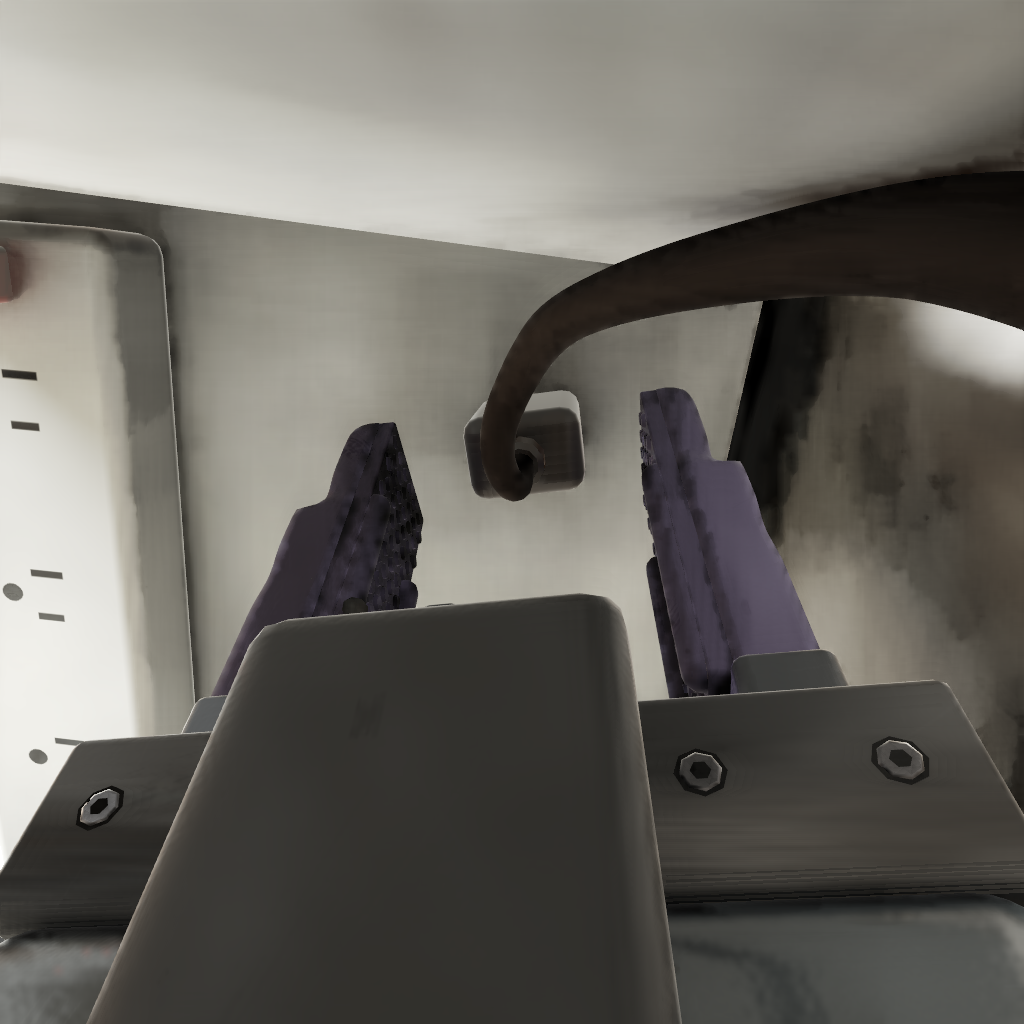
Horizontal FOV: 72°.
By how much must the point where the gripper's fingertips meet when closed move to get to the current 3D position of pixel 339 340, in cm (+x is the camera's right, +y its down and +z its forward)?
(-4.8, -3.3, 2.5)

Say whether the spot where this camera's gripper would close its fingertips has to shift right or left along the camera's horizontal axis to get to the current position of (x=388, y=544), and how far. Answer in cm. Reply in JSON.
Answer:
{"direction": "left", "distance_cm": 2.7}

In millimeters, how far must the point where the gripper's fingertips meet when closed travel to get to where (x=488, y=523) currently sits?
41

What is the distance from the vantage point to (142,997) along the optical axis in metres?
0.037

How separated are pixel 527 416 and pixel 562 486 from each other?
17 millimetres

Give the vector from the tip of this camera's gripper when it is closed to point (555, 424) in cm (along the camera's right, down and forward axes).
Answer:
(0.7, -0.7, -0.7)

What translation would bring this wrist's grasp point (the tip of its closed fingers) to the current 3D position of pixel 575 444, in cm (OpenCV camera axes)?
(1.1, -0.3, -0.5)

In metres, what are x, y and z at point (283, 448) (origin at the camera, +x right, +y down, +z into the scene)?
(-0.063, -0.017, 0.193)

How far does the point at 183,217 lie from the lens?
0.177 meters

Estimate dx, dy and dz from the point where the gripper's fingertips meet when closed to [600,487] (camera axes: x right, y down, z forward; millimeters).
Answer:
(21, 5, 31)

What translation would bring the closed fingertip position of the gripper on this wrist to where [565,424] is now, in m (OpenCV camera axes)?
(0.009, -0.007, -0.007)

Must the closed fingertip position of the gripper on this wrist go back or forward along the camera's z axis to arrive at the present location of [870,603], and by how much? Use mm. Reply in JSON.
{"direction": "back", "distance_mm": 20}

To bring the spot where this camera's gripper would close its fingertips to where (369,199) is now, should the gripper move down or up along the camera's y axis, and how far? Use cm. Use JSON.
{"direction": "up", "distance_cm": 2.6}

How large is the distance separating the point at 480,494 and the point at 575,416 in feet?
0.089

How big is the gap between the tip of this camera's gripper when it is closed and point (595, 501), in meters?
0.039

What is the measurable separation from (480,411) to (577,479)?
0.028 m

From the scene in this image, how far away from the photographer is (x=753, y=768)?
65 mm

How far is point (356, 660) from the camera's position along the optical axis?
54 mm

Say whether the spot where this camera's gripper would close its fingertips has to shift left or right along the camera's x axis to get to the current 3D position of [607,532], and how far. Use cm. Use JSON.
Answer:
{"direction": "right", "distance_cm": 2.3}

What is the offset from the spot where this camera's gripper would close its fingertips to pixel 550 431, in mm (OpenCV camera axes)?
(6, -6, -7)
